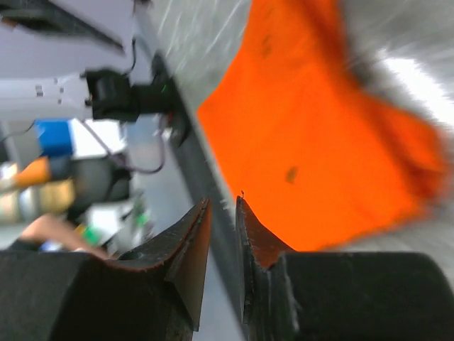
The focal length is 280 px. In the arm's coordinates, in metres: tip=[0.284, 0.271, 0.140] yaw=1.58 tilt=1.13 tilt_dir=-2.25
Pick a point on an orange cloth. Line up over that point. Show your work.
Orange cloth: at (331, 165)
Going straight down, the gripper lands at: (350, 175)
Gap right in the picture ≈ -0.015 m
Gap up in the picture ≈ 0.005 m
Picture right, in the arm's axes = (cos(yaw), sin(yaw)) = (cos(1.58), sin(1.58)) = (-0.009, 1.000)
Picture up, in the arm's axes = (-sin(yaw), cos(yaw)) = (-1.000, -0.009)
Move = gap right × picture right + gap up × picture up = -0.015 × (-0.009, 1.000) + 0.005 × (-1.000, -0.009) = (-0.005, -0.015) m
Target = tip + move = (0.284, 0.271) + (-0.005, -0.015) = (0.279, 0.256) m
Distance to move = √((-0.005)² + (-0.015)²) = 0.016 m
Lined up to begin with (within 0.02 m)? 0.016 < 0.02, so yes
